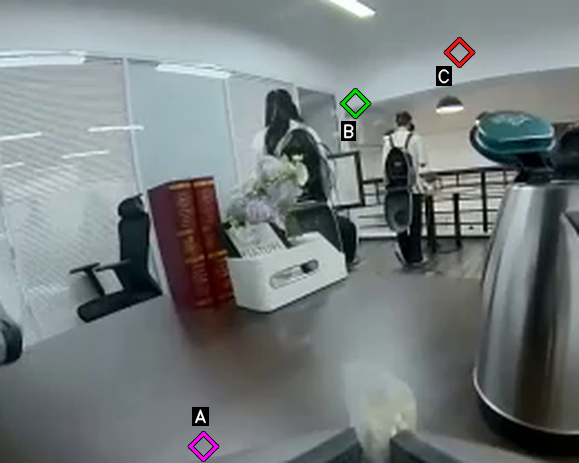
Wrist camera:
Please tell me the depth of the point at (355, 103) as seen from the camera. ~4.78 meters.
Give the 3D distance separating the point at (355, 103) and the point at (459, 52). ~1.65 meters.
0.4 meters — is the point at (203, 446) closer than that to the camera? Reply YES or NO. YES.
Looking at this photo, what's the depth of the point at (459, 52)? ~3.59 meters.
